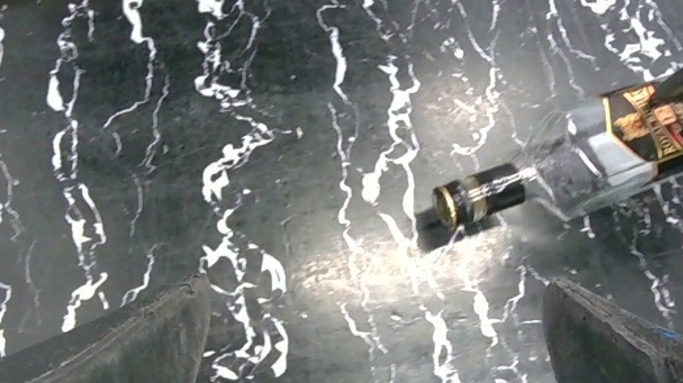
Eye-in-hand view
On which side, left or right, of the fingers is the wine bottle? right
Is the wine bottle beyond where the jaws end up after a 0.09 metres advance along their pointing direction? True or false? True.
